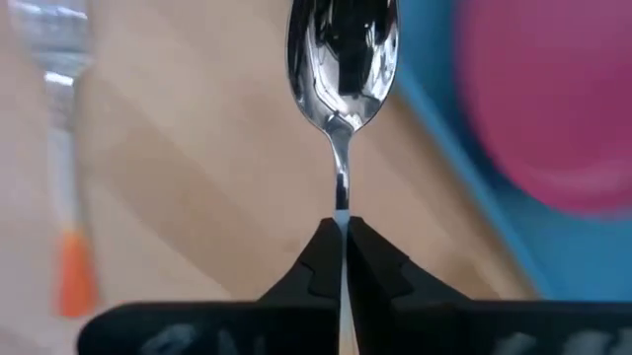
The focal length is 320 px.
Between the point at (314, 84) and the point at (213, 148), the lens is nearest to the point at (314, 84).
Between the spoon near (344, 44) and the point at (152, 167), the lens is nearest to the spoon near (344, 44).
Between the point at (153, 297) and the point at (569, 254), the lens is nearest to the point at (153, 297).
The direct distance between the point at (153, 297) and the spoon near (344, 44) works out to nineteen centimetres.
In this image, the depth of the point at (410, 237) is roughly twenty-three centimetres.
